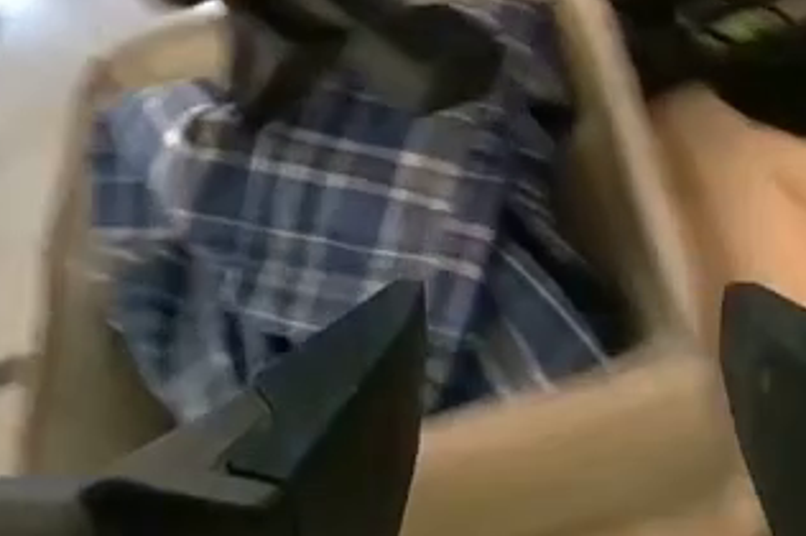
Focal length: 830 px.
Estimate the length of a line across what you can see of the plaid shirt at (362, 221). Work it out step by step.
Real size: about 22.3 cm
Endpoints: (115, 275), (551, 180)
Size in the image = sqrt((551 - 115)^2 + (275 - 180)^2) = 446 px
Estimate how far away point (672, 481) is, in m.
0.42
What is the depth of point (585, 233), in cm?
44.3
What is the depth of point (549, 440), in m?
0.33
